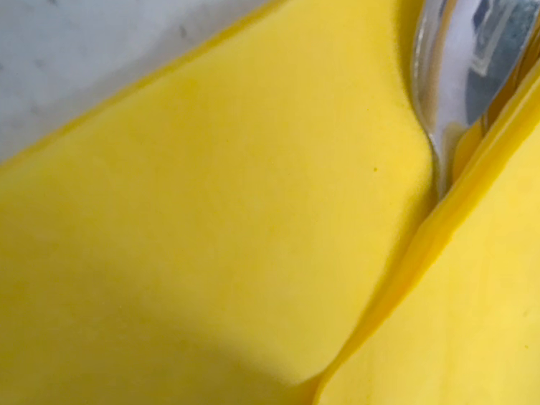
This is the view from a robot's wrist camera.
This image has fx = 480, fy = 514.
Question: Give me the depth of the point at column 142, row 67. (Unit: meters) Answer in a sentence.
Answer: The camera sees the point at column 142, row 67 at a depth of 0.070 m.

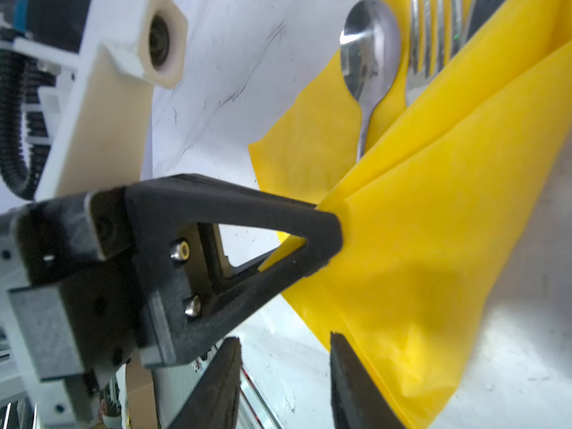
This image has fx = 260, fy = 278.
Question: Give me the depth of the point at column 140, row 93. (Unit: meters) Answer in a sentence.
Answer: The camera sees the point at column 140, row 93 at a depth of 0.104 m.

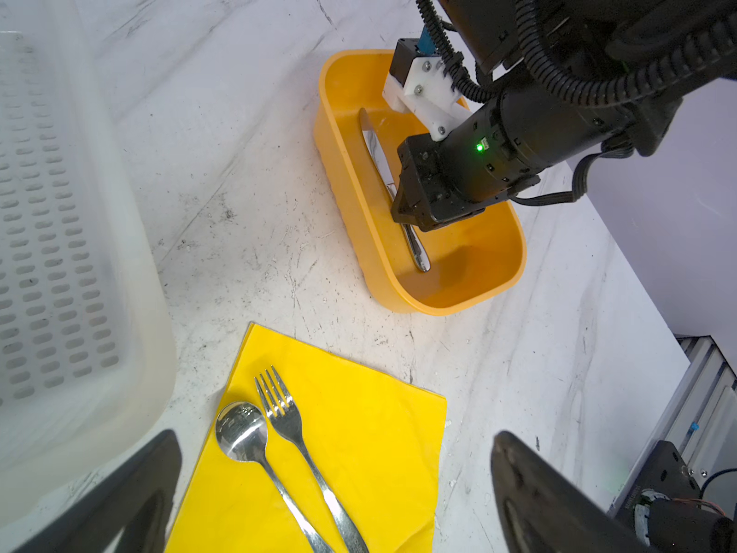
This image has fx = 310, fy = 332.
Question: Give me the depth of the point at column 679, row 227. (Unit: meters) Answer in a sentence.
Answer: The camera sees the point at column 679, row 227 at a depth of 0.494 m.

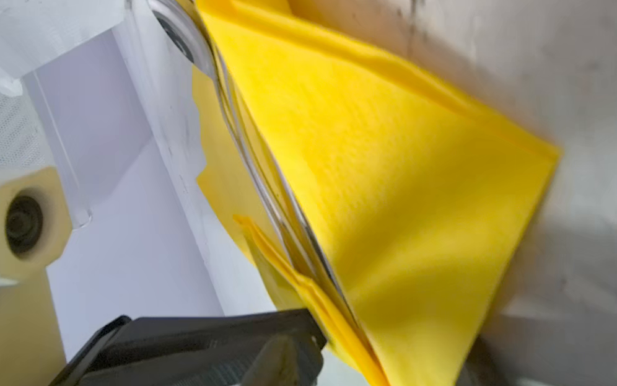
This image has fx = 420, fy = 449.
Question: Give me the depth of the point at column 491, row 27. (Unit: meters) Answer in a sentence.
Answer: The camera sees the point at column 491, row 27 at a depth of 0.056 m.

